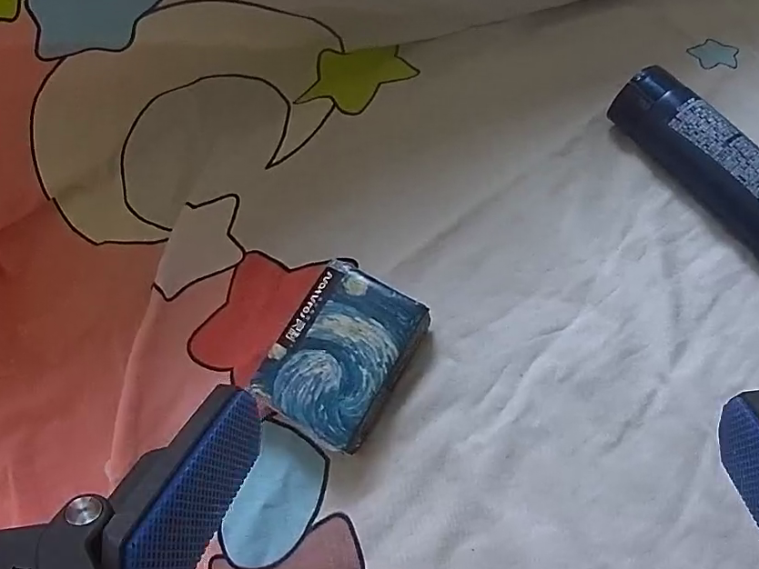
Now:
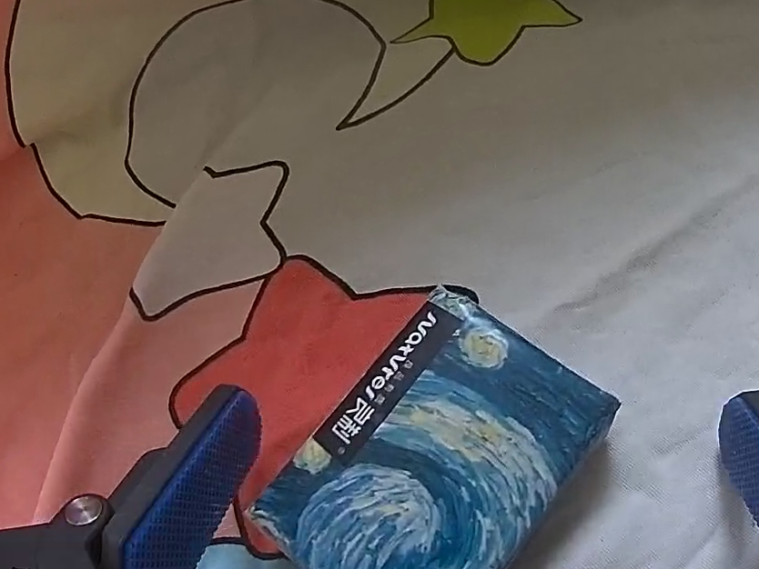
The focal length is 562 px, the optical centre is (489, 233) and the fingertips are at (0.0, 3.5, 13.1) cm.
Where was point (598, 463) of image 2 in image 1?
[423, 342]
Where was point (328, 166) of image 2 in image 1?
[263, 194]
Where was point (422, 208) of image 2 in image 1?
[321, 214]
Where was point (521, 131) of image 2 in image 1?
[378, 159]
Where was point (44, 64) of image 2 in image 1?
[58, 143]
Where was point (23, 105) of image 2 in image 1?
[46, 173]
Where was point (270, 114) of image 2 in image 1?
[220, 162]
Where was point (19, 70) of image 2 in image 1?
[40, 150]
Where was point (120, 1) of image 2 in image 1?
[109, 96]
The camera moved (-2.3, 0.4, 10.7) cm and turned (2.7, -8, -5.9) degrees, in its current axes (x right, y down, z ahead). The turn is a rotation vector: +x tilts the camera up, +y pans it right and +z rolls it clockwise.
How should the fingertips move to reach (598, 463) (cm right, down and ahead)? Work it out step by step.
Same point in image 1: (423, 342)
Lens distortion: too large to triangulate
Depth by eye ≈ 11.2 cm
Right of the camera ≈ 2.4 cm
Down from the camera ≈ 5.0 cm
From the fingertips = (right, down, depth) - fingertips = (2.4, 5.0, 11.2) - (0.0, 3.5, 13.1) = (2.4, 1.5, -1.9) cm
Between the fingers? maybe
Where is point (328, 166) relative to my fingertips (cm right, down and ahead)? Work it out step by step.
Same point in image 1: (263, 194)
Lens distortion: too large to triangulate
Depth by eye ≈ 16.6 cm
Right of the camera = (x - centre x) * depth / focal length = (328 - 489) * 16.6 / 562 = -4.8 cm
Down from the camera = (y - centre y) * depth / focal length = (166 - 233) * 16.6 / 562 = -2.0 cm
From the fingertips = (right, down, depth) - fingertips = (-4.8, -2.0, 16.6) - (0.0, 3.5, 13.1) = (-4.8, -5.5, 3.5) cm
Between the fingers? no
